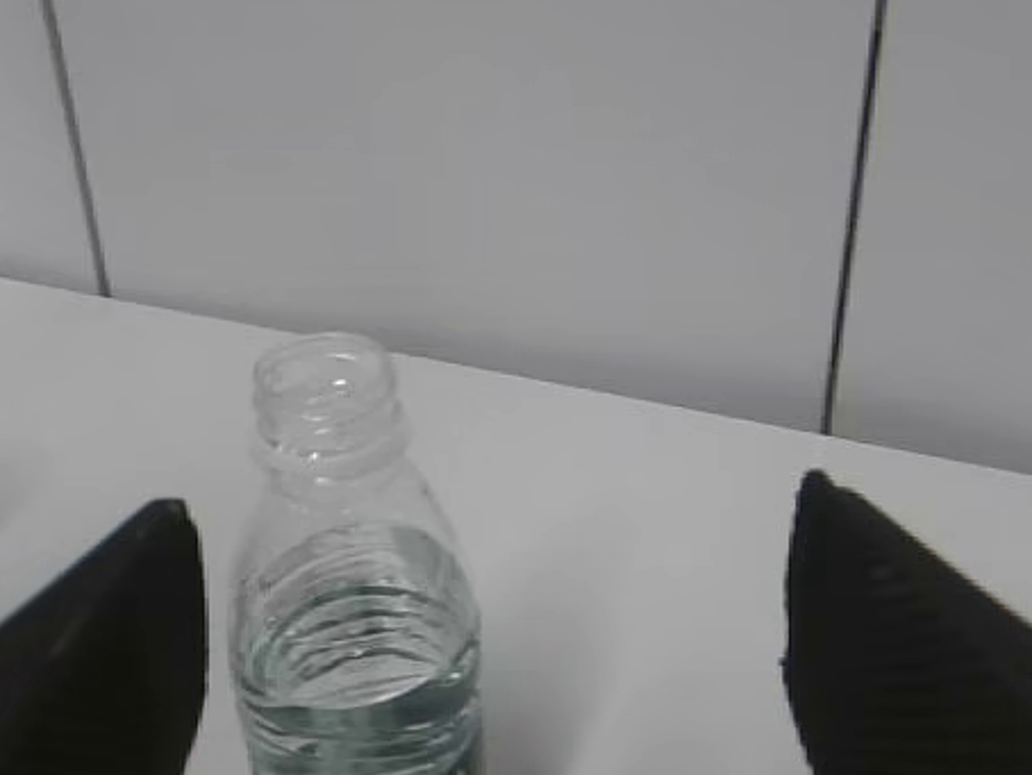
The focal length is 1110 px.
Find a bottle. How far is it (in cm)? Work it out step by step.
Position in the image: (360, 657)
Edges: (233, 628), (478, 616)
Apparent size = sqrt((478 - 233)^2 + (628 - 616)^2) = 245 px
True size ≈ 5.7 cm
Depth = focal length * true size / apparent size = 1110 * 5.7 / 245 = 25.8 cm
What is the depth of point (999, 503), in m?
0.462
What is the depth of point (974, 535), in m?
0.444
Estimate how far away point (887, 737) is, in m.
0.094
